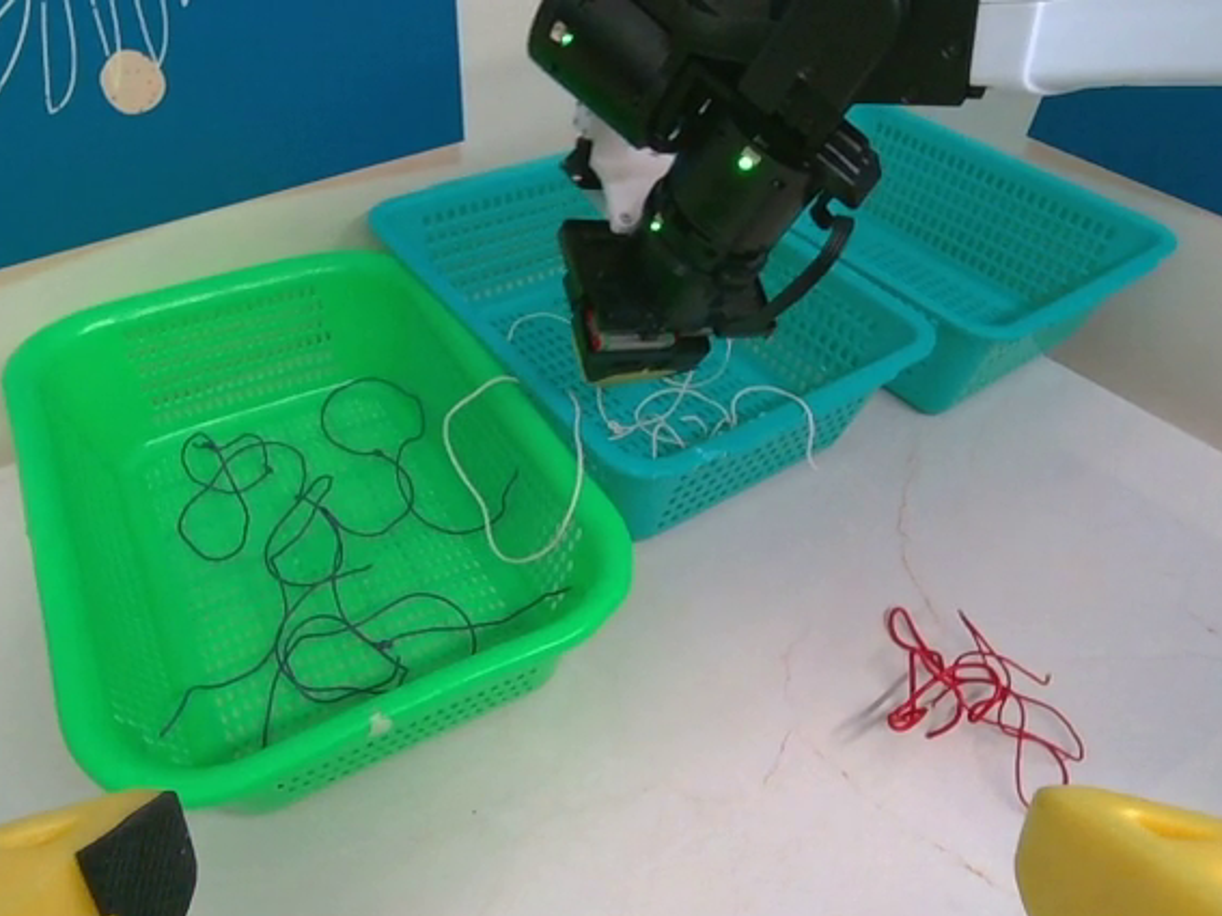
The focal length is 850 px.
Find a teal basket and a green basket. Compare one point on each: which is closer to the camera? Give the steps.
Teal basket: at (479, 203), depth ≈ 66.4 cm
Green basket: at (31, 386), depth ≈ 48.8 cm
Depths: 48.8 < 66.4
Closer: green basket
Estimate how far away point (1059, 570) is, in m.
0.55
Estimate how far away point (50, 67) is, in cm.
47.4
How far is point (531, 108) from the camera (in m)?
0.69
